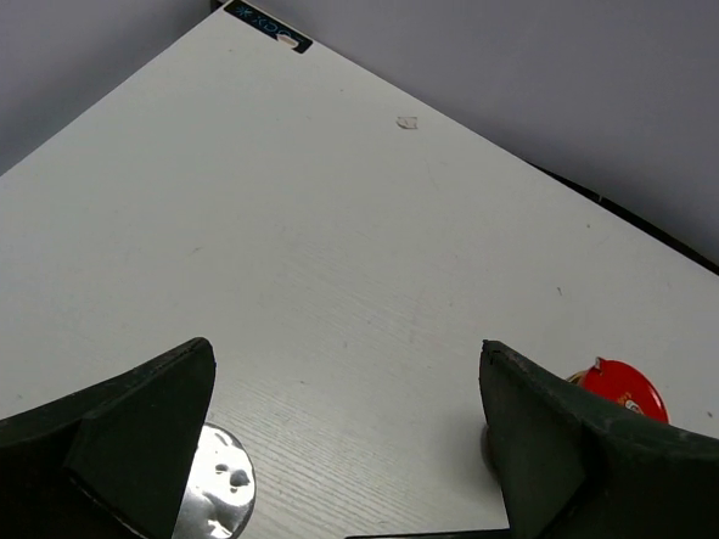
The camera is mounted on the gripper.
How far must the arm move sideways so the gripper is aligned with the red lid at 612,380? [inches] Close to 7 inches to the right.
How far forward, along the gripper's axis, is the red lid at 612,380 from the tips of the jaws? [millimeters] 74 millimeters more.
